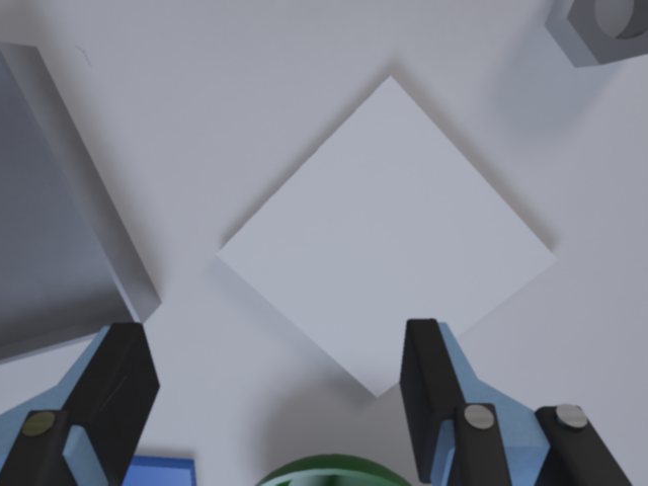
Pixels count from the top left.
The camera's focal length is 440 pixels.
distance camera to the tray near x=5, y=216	7.2 in
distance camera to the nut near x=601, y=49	5.3 in
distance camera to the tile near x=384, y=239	6.7 in
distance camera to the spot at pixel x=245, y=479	8.9 in
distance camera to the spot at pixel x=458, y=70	6.1 in
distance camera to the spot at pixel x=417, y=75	6.2 in
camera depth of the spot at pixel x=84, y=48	6.3 in
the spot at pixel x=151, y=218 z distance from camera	7.1 in
